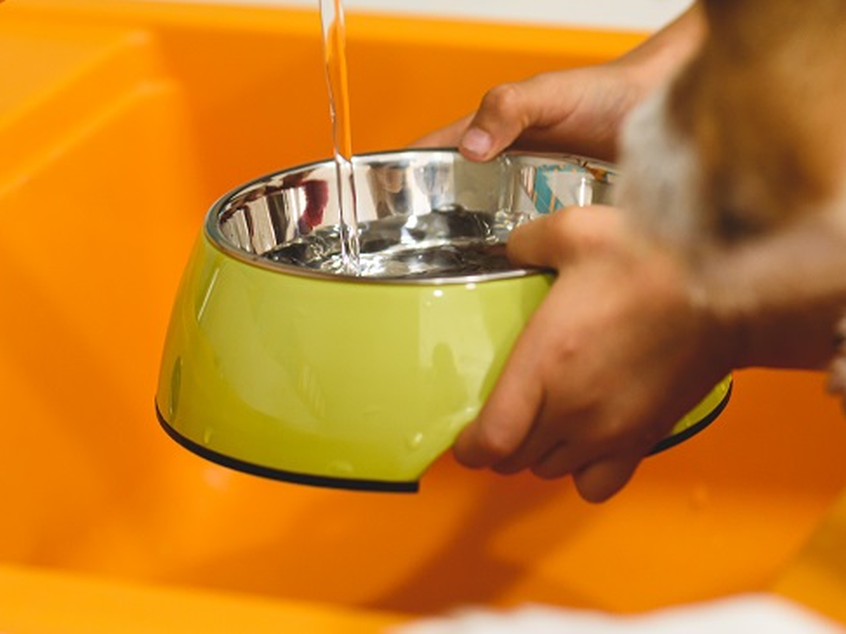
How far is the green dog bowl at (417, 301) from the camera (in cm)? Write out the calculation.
Edges: (162, 427), (612, 171)
True size ~ 16.6 cm
Size in the image = sqrt((612 - 162)**2 + (427 - 171)**2) = 518 px
Focal length ~ 3080 px
Depth = focal length * true size / size in the image = 3080 * 16.6 / 518 = 98.7 cm
